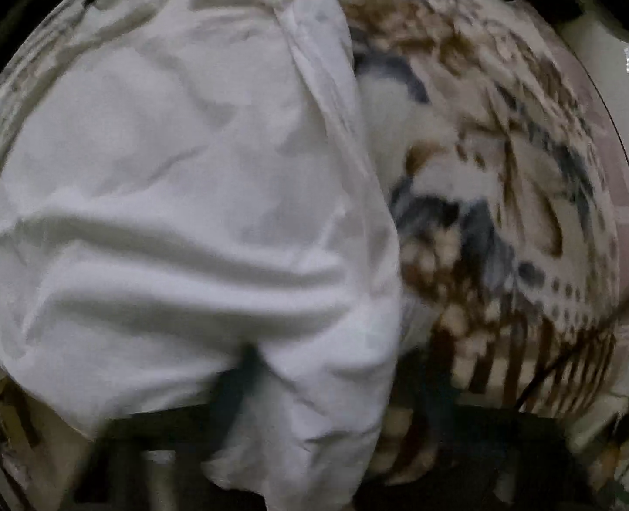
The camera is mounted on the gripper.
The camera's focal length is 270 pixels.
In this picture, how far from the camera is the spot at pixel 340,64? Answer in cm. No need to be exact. 17 cm
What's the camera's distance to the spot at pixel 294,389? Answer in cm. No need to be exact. 14 cm
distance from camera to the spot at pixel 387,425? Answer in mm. 145 mm
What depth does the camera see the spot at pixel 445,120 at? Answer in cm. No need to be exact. 19 cm
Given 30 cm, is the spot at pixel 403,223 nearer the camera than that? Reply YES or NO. YES
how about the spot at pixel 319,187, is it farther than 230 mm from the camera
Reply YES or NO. NO
